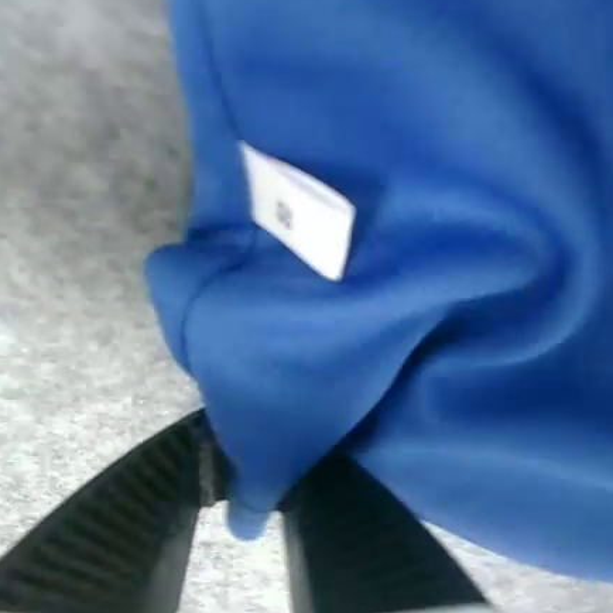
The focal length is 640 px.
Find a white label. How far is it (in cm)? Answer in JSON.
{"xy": [297, 211], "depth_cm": 8.7}
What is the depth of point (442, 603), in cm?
8.3
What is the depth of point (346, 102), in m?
0.080
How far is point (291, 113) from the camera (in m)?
0.081
